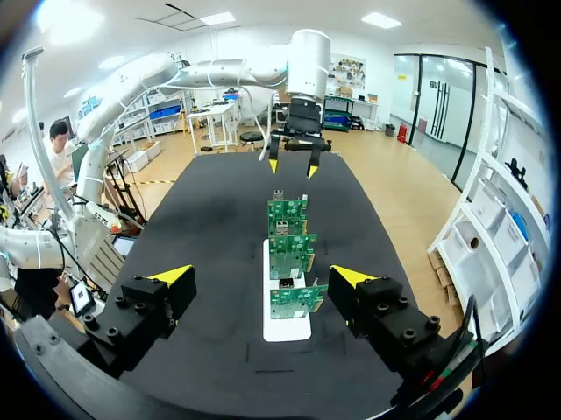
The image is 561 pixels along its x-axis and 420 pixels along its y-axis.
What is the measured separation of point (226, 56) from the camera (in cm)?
294.8

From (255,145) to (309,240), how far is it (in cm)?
269.6

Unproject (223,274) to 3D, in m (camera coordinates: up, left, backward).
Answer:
(-0.142, 0.095, -0.351)

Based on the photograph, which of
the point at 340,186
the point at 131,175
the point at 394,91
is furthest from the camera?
the point at 394,91

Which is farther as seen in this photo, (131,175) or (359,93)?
(359,93)

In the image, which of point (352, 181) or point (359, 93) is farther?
point (359, 93)

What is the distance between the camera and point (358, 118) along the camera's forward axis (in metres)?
3.515

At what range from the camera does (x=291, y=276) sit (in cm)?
30.4

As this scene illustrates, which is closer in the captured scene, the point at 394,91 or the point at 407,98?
the point at 407,98

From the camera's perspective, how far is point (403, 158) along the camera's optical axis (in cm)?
247.5

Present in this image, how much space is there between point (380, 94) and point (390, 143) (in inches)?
55.81

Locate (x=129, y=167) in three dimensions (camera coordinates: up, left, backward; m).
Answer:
(0.611, 2.309, -2.370)

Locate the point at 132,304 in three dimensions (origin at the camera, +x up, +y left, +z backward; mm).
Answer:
(-41, 55, -51)

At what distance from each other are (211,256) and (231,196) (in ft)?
0.742

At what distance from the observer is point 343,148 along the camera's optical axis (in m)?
2.712

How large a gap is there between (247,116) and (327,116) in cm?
171.0

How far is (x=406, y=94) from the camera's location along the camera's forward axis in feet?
9.274

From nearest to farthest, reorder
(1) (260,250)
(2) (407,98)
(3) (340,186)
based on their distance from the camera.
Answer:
(1) (260,250) < (3) (340,186) < (2) (407,98)

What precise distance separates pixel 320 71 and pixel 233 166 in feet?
1.617

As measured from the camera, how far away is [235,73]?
0.371 metres

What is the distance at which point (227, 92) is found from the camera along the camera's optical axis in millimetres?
3256

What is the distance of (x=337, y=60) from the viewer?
2919 mm

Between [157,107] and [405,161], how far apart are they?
5.388 m
